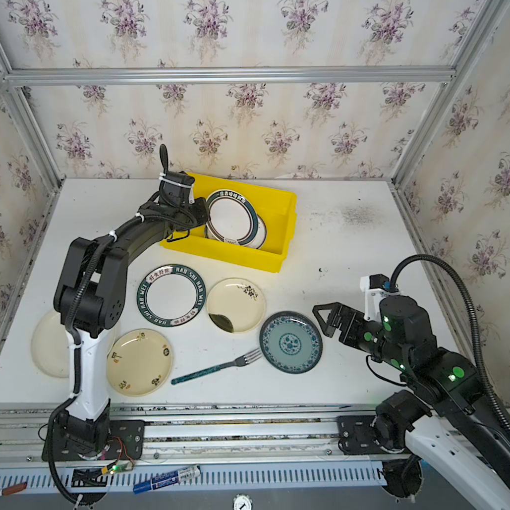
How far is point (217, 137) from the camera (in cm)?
118.5
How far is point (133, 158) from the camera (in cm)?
122.0
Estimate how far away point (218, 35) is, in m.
0.956
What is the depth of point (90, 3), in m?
0.900
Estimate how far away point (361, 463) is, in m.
0.722
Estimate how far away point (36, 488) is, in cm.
69.2
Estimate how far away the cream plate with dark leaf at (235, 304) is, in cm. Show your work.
Opposite edges: (215, 324), (255, 284)
Real size ≈ 15.2 cm
Size in pixels = √((255 - 215)² + (324 - 284)²) = 57 px
Focal length ≈ 360 px
Distance = focal length × real size / size in pixels = 360 × 15.2 / 57 = 96.0 cm
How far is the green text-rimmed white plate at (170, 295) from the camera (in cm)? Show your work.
Opposite edges: (147, 318), (194, 272)
Real size ≈ 17.1 cm
Size in pixels = √((194 - 147)² + (318 - 272)²) = 66 px
Distance = focal length × real size / size in pixels = 360 × 17.1 / 66 = 93.3 cm
